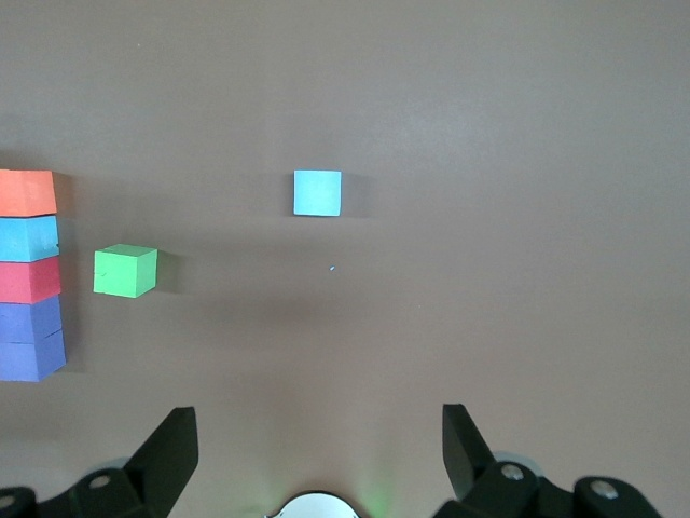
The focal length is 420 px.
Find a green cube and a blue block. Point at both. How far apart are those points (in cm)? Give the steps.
Green cube: at (125, 267), depth ≈ 57.2 cm
Blue block: at (317, 188), depth ≈ 55.1 cm
Offset in the image plane ≈ 28.6 cm
Depth offset = 57.2 - 55.1 = 2.1 cm
Straight-line distance = √(offset in the image plane² + depth offset²) = √(28.6² + 2.1²) = 28.7 cm
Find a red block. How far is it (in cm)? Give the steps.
Location: (27, 283)
Opposite edges: (27, 263), (31, 303)
Size in pixels = √((31 - 27)² + (303 - 263)²) = 40 px
Actual size ≈ 5.9 cm
Distance = focal length · actual size / size in pixels = 420 · 5.9 / 40 = 62.0 cm
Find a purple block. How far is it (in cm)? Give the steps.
Location: (25, 362)
Opposite edges: (28, 344), (36, 381)
Size in pixels = √((36 - 28)² + (381 - 344)²) = 38 px
Actual size ≈ 5.7 cm
Distance = focal length · actual size / size in pixels = 420 · 5.7 / 38 = 63.0 cm
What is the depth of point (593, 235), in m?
0.61
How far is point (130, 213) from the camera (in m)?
0.62
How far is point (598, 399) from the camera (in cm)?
66.7
